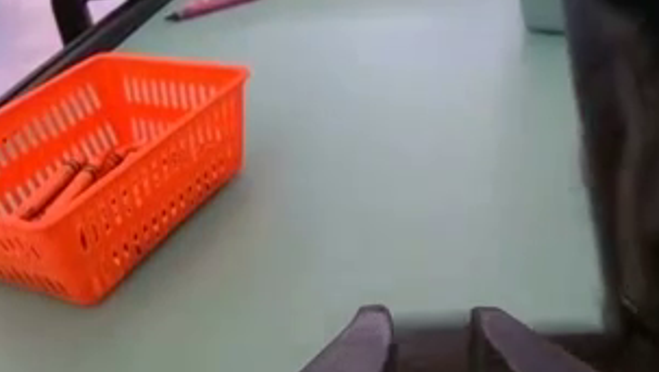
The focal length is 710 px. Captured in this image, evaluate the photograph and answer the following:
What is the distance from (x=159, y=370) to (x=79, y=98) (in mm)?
214

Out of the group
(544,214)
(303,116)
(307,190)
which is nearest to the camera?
(544,214)

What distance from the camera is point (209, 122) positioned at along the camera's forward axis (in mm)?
390

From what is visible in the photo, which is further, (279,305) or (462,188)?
(462,188)

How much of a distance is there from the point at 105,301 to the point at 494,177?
0.711 feet

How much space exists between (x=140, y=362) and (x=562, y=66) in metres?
0.356

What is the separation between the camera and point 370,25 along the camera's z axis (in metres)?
0.621

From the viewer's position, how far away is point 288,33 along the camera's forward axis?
631 mm

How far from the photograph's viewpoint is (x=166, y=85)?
1.442ft

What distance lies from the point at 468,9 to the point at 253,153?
0.273 meters

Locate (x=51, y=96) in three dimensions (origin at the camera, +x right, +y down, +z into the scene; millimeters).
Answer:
(-164, -52, 426)

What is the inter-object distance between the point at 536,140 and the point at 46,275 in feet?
0.922

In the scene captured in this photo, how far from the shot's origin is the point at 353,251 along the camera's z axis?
1.166ft

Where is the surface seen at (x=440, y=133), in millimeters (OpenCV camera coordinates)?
(70, -33, 443)

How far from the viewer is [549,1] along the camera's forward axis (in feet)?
1.752

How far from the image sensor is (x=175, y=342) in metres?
0.318

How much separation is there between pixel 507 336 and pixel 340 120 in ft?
1.282

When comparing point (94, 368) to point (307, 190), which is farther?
point (307, 190)

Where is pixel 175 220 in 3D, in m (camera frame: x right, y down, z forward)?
(-0.084, 0.019, 0.388)

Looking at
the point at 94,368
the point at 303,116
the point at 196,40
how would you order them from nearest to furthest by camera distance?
the point at 94,368 → the point at 303,116 → the point at 196,40

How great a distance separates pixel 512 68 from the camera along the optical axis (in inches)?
20.08

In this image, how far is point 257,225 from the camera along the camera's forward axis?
0.386 metres

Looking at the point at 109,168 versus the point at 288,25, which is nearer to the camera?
the point at 109,168
